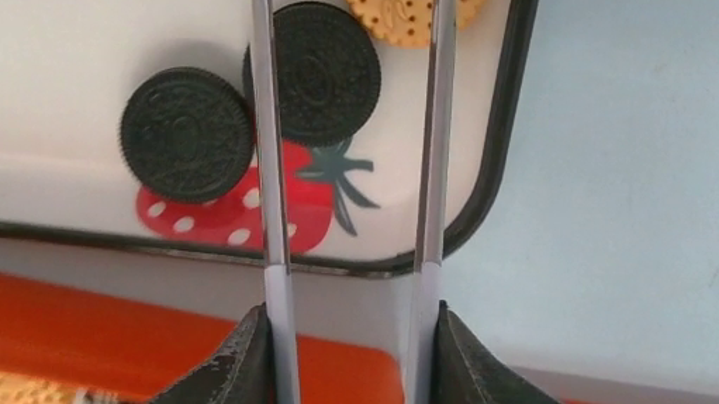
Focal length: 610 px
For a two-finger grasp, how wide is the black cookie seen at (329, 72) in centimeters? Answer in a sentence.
The breadth of the black cookie seen at (329, 72) is about 3.4 cm.
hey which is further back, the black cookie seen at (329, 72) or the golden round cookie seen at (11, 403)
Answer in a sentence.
Ranking the black cookie seen at (329, 72) and the golden round cookie seen at (11, 403) by depth, the farther comes out as the golden round cookie.
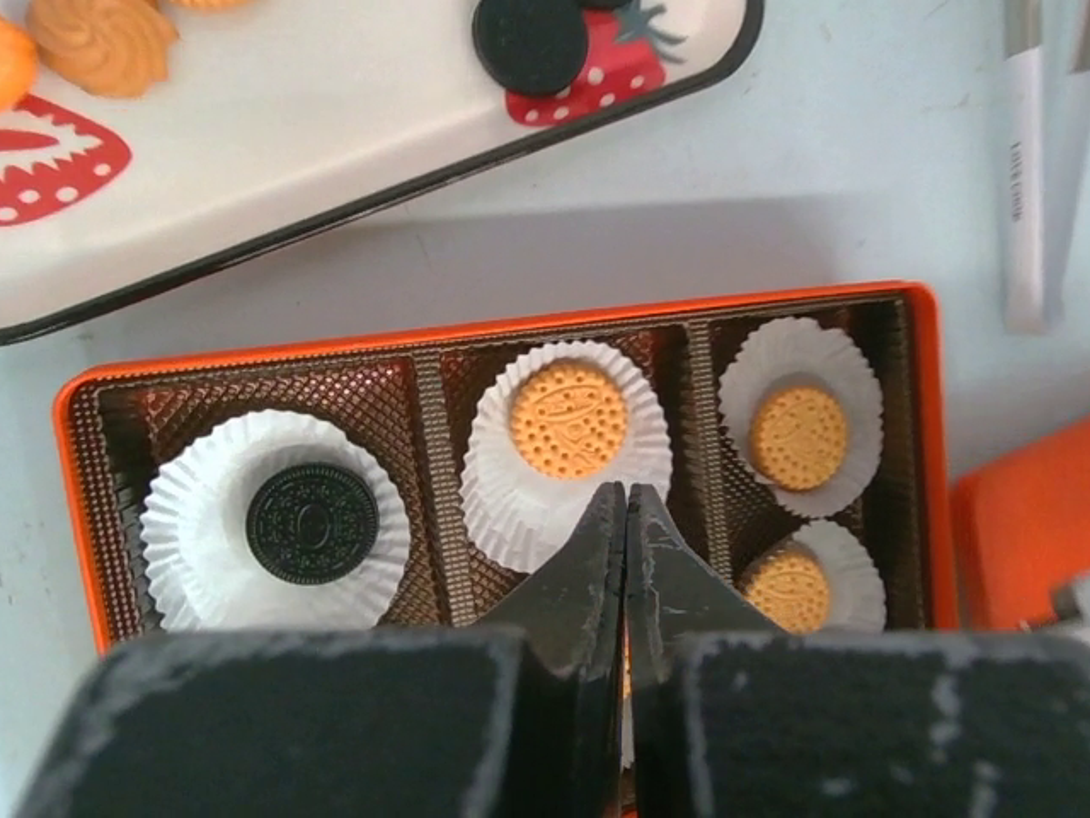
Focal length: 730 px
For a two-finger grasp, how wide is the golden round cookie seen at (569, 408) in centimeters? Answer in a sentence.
The breadth of the golden round cookie seen at (569, 408) is about 4.8 cm.
